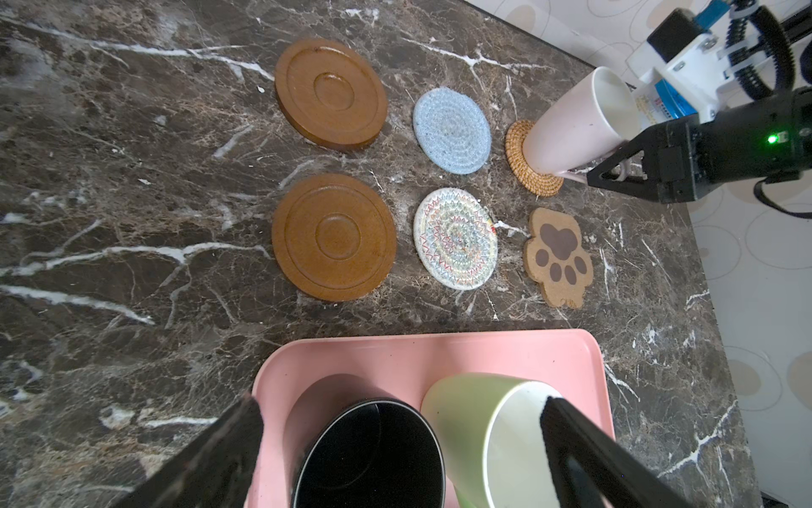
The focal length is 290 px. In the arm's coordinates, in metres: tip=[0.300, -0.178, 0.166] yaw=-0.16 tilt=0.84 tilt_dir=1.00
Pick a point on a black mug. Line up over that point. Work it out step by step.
Black mug: pixel (369, 461)
Spot straight below the gripper: (325, 373)
Offset right in the picture ≈ 0.037 m
Offset up in the picture ≈ -0.062 m
Picture right, in the arm's axes = (cos(yaw), sin(yaw)) = (cos(-0.16), sin(-0.16)) = (0.987, -0.159)
Picture up, in the arm's axes = (-sin(yaw), cos(yaw)) = (0.159, 0.987)
Move = offset right · picture right + offset up · picture up = 0.037 · (0.987, -0.159) + (-0.062) · (0.159, 0.987) = (0.027, -0.067) m
New position = tip + move = (0.300, -0.178) + (0.027, -0.067) = (0.327, -0.245) m
Distance to move = √(0.027² + (-0.067)²) = 0.072 m
Lined up before the move (within 0.02 m)? 0.072 ≥ 0.02, so no
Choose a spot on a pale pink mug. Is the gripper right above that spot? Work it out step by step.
Pale pink mug: pixel (570, 132)
Spot straight below the gripper: (325, 373)
Offset right in the picture ≈ 0.231 m
Offset up in the picture ≈ 0.225 m
Picture right, in the arm's axes = (cos(yaw), sin(yaw)) = (cos(-0.16), sin(-0.16)) = (0.987, -0.159)
Picture up, in the arm's axes = (-sin(yaw), cos(yaw)) = (0.159, 0.987)
Move = offset right · picture right + offset up · picture up = 0.231 · (0.987, -0.159) + 0.225 · (0.159, 0.987) = (0.264, 0.185) m
New position = tip + move = (0.300, -0.178) + (0.264, 0.185) = (0.564, 0.007) m
Distance to move = √(0.264² + 0.185²) = 0.322 m
Lined up (within 0.02 m)? 0.322 ≥ 0.02, so no
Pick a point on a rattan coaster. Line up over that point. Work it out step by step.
Rattan coaster: pixel (522, 175)
Spot straight below the gripper: (325, 373)
Offset right in the picture ≈ 0.237 m
Offset up in the picture ≈ 0.216 m
Picture right, in the arm's axes = (cos(yaw), sin(yaw)) = (cos(-0.16), sin(-0.16)) = (0.987, -0.159)
Picture up, in the arm's axes = (-sin(yaw), cos(yaw)) = (0.159, 0.987)
Move = offset right · picture right + offset up · picture up = 0.237 · (0.987, -0.159) + 0.216 · (0.159, 0.987) = (0.268, 0.176) m
New position = tip + move = (0.300, -0.178) + (0.268, 0.176) = (0.568, -0.002) m
Distance to move = √(0.268² + 0.176²) = 0.321 m
Lined up before the move (within 0.02 m)? 0.321 ≥ 0.02, so no
